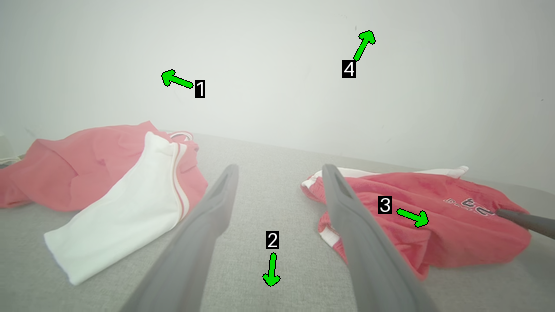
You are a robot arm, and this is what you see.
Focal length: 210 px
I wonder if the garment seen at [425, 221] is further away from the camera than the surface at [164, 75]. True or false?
False.
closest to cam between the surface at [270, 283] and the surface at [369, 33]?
The surface at [270, 283].
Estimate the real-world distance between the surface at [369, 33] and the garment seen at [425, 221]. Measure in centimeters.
41.8 cm.
